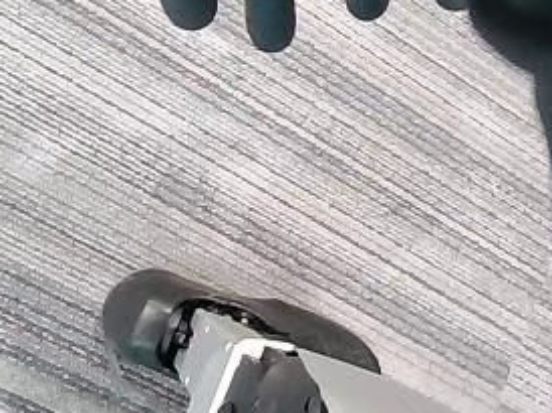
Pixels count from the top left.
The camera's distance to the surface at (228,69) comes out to 18.0 inches.
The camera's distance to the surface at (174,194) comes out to 17.5 inches.
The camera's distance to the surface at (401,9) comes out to 19.2 inches.
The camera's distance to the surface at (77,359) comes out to 16.7 inches.
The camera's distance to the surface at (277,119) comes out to 18.2 inches.
